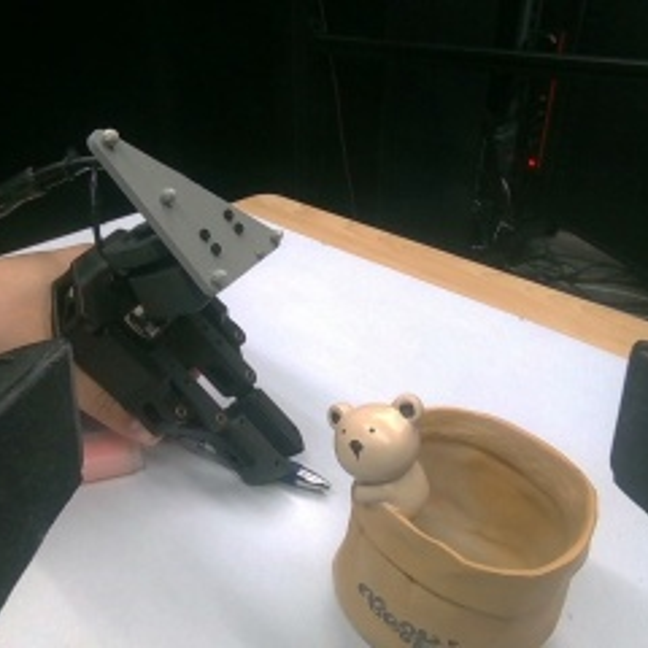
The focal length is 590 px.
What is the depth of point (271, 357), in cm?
39.7
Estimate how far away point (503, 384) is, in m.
0.366
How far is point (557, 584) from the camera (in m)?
0.173
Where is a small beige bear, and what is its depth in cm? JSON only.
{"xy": [379, 438], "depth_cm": 18.1}
